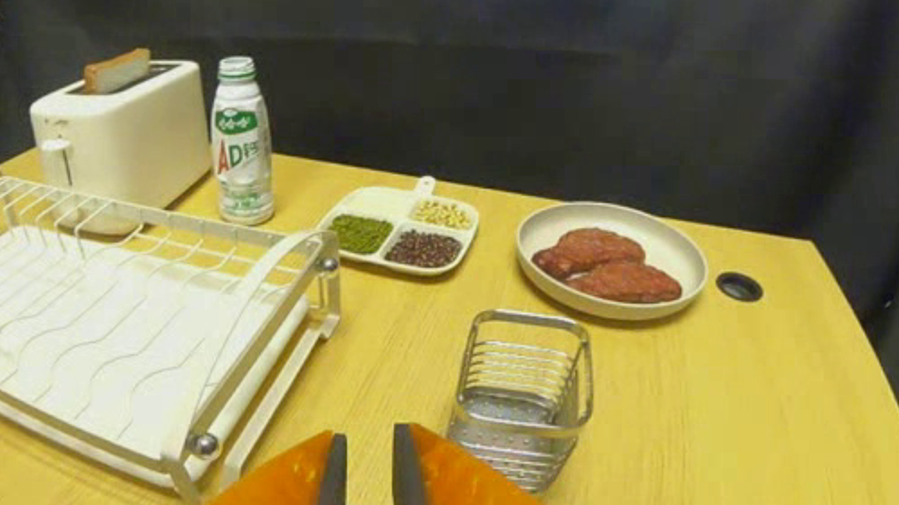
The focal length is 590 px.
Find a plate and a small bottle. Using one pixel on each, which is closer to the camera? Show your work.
Plate: at (383, 203), depth ≈ 64.3 cm
Small bottle: at (240, 105), depth ≈ 54.6 cm
Comparison: 54.6 < 64.3
Closer to the camera: small bottle
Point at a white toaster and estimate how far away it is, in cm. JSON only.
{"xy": [126, 137], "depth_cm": 52.9}
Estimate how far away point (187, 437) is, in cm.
25.2
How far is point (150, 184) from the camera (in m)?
0.581
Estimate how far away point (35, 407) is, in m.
0.275
